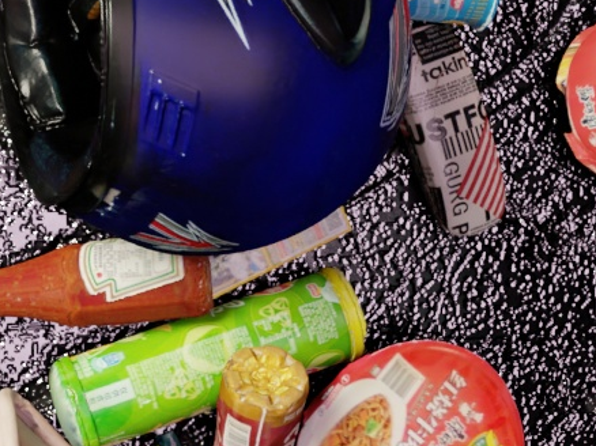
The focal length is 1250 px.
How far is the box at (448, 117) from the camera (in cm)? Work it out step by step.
Endpoints: (417, 28), (477, 233)
Physical size: about 16.0 cm
Apparent size = sqrt((477 - 417)^2 + (233 - 28)^2) = 214 px
Depth = focal length * physical size / apparent size = 1250 * 16.0 / 214 = 93.5 cm
